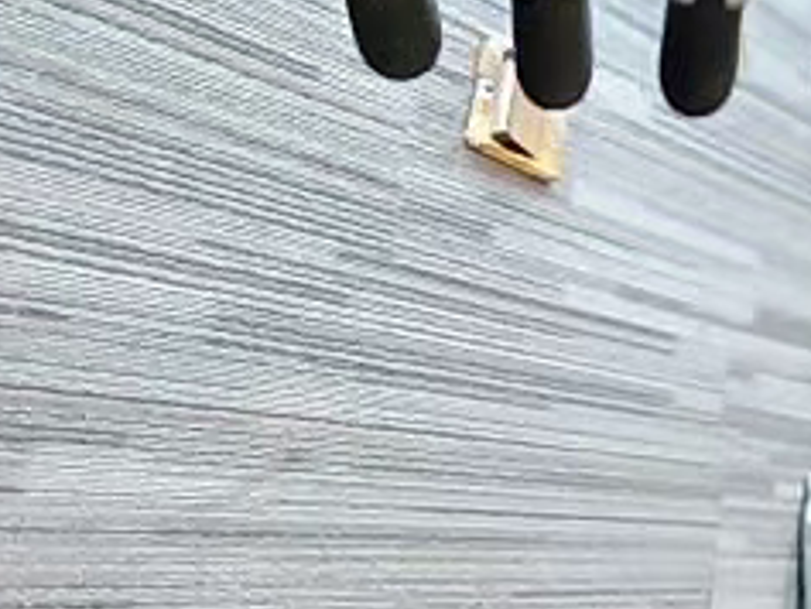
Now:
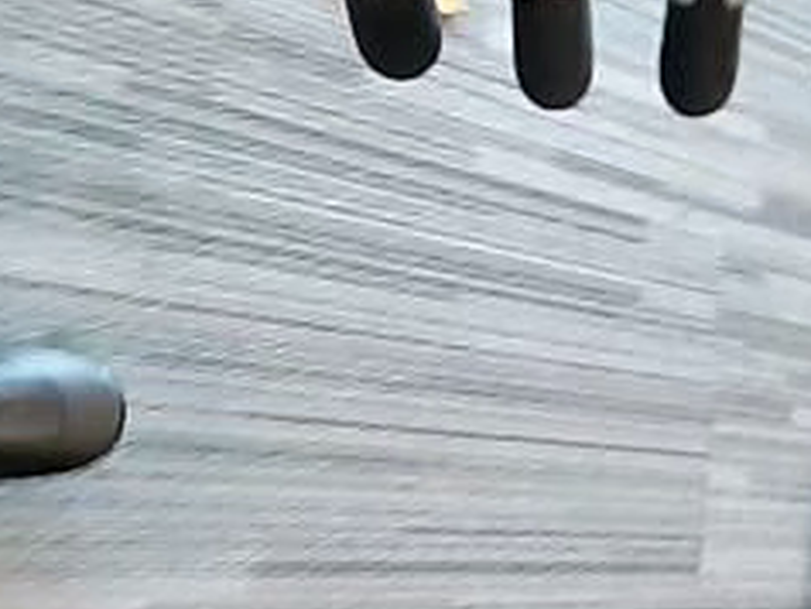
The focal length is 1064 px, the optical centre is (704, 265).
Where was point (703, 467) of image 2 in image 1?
[713, 533]
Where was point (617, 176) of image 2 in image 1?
[659, 301]
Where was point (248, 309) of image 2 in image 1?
[416, 425]
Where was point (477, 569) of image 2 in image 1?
out of view
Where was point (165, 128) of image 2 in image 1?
[363, 286]
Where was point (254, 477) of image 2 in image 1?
[418, 556]
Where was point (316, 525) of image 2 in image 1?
[457, 591]
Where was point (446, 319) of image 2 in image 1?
[543, 424]
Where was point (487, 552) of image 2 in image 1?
[567, 607]
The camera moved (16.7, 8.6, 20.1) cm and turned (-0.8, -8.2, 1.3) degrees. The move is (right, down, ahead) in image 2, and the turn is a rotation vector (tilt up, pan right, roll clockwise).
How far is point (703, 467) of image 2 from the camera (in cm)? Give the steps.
Same point in image 1: (713, 533)
Lens distortion: small
Without the rotation = (713, 533) rotated by (0.8, 8.2, -1.3) degrees = (872, 518)
Parallax in x = 872 − 703 = 169 px
Pixels from centre = 872 − 704 = 168 px
Depth = (focal length × move right − pixels from centre × move ahead) ÷ parallax = (1064 × 16.7 − 168 × 20.1) ÷ 169 = (17768.8 − 3376.8) ÷ 169 = 14392 ÷ 169 = 85.2 cm
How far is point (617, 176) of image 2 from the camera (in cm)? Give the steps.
Same point in image 1: (659, 301)
Lens distortion: small
Without the rotation = (659, 301) rotated by (0.8, 8.2, -1.3) degrees = (812, 286)
Parallax in x = 812 − 617 = 195 px
Pixels from centre = 812 − 704 = 108 px
Depth = (focal length × move right − pixels from centre × move ahead) ÷ parallax = (1064 × 16.7 − 108 × 20.1) ÷ 195 = (17768.8 − 2170.8) ÷ 195 = 15598 ÷ 195 = 80.0 cm
